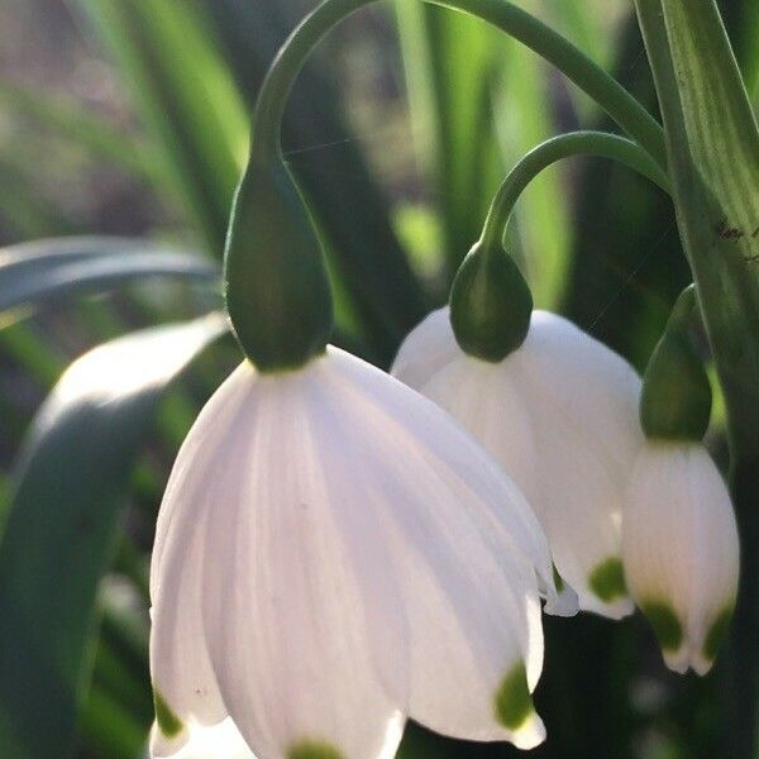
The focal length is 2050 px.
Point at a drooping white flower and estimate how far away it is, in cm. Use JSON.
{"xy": [547, 435], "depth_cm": 11.4}
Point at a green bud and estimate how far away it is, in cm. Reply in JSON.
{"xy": [275, 271], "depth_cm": 9.6}
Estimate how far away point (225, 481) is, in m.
0.097
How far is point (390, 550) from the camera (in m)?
0.095
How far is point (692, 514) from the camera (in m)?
0.110
